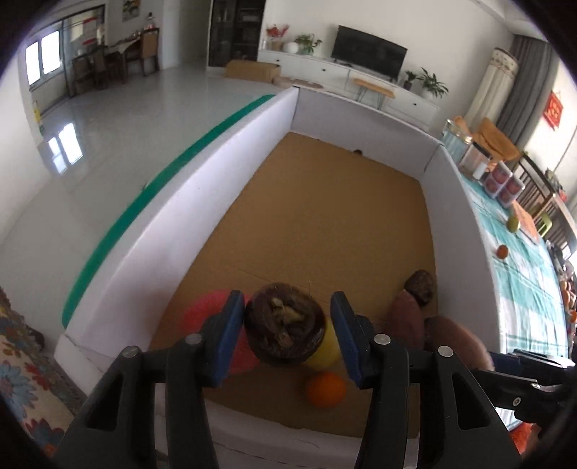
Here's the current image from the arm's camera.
Operator: Set the gripper width for the dark brown round fruit at (x=284, y=324): how wide is it? Use a full sentence.
Robot: The real-world width of the dark brown round fruit at (x=284, y=324) is close to 3.9 cm.
Operator: Nearer to camera: the white-walled box at (x=216, y=201), or the orange at (x=324, y=389)? Use a full sentence.
Robot: Out of the white-walled box at (x=216, y=201) and the orange at (x=324, y=389), closest to the camera is the orange.
Operator: Work out how far the yellow fruit at (x=324, y=355) is from the camera's viewpoint. Use a full sentence.
Robot: The distance between the camera and the yellow fruit at (x=324, y=355) comes out to 14.2 cm.
